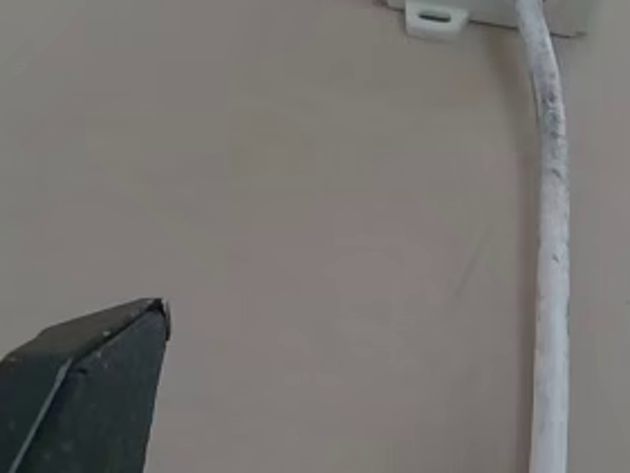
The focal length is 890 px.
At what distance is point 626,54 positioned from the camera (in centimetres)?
21.8

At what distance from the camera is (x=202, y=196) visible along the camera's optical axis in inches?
7.78

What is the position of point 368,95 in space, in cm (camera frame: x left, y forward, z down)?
(-1.3, 21.2, -3.4)

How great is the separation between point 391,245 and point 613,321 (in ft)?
0.157

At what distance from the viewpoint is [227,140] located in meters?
0.206

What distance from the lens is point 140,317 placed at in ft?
0.312

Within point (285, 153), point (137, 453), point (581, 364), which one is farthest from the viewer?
point (285, 153)

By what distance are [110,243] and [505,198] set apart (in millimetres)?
86

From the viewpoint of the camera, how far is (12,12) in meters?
0.235

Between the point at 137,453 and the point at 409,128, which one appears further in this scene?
the point at 409,128

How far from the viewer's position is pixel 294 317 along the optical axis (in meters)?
0.178

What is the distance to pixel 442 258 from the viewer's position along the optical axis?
184 mm

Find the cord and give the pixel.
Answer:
[548, 397]

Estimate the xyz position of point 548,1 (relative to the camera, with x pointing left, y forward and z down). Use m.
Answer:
(-0.057, 0.213, -0.057)

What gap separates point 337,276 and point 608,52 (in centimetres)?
9.5

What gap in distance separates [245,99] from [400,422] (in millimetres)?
90

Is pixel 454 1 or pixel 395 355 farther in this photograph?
pixel 454 1

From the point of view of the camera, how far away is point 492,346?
17.2 centimetres
